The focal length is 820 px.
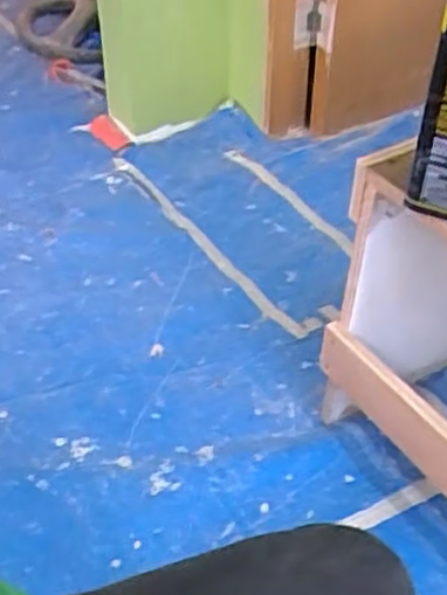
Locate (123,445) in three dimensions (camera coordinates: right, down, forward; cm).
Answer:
(-14.3, 21.2, 115.4)

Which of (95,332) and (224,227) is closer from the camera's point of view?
(95,332)

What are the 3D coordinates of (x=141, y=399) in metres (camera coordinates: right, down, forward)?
(-0.124, 0.152, 1.213)

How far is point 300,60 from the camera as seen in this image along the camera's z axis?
161.8 cm

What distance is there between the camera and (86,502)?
3.556ft

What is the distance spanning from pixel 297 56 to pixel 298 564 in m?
1.312

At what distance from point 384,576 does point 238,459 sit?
68.7 centimetres

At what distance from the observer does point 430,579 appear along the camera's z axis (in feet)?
3.295

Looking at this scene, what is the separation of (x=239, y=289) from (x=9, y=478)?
48.8 centimetres

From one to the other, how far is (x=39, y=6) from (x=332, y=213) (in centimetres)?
104.8

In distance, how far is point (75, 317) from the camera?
4.476ft

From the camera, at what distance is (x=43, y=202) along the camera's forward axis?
1.577 meters

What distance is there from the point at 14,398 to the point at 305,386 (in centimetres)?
43.8

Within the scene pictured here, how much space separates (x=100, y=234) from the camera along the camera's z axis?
1499 mm

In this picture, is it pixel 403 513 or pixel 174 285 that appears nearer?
pixel 403 513

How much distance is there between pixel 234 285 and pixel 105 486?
1.408 ft

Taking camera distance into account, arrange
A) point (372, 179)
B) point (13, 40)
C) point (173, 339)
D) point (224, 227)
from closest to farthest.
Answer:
point (372, 179)
point (173, 339)
point (224, 227)
point (13, 40)

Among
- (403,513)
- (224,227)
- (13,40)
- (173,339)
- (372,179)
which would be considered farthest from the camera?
(13,40)

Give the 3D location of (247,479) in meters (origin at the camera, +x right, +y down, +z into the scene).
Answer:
(0.032, 0.248, 1.104)

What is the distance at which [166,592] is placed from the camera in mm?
456

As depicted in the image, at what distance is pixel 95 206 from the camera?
1.555 meters

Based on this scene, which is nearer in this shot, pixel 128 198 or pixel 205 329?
pixel 205 329

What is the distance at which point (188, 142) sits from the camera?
1.665 metres
